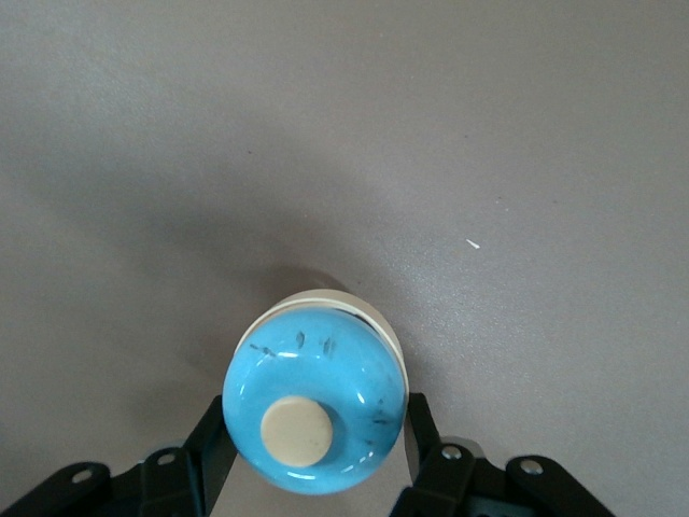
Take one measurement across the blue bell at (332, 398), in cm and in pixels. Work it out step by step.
Real size ≈ 5.5 cm
Edge pixels: (236, 351), (399, 432)
Size in the image = √((399 - 236)² + (432 - 351)²) = 182 px
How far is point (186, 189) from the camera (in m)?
0.178
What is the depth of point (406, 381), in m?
0.136
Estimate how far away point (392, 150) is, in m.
0.180
